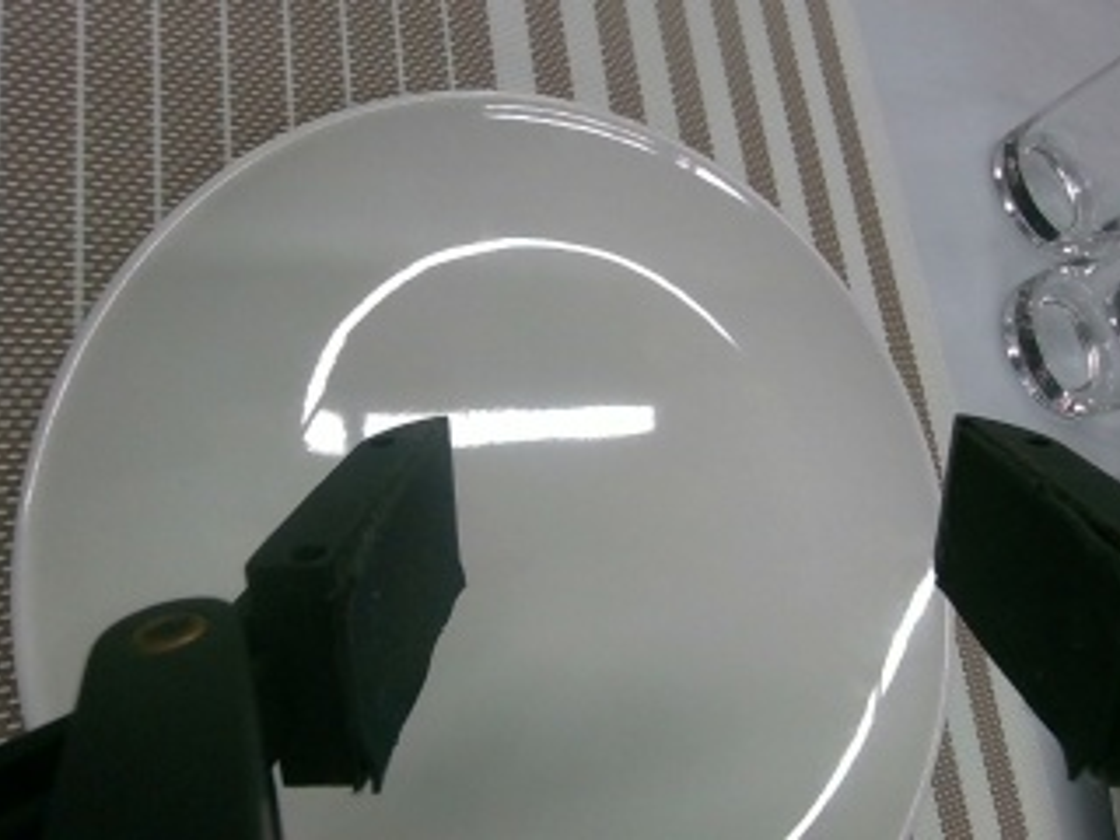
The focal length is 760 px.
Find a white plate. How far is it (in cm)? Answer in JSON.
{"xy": [477, 257], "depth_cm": 17.9}
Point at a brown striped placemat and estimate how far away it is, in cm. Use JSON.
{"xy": [68, 110], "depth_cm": 14.7}
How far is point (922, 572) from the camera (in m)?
0.203
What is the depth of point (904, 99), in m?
0.288
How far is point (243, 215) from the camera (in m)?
0.150
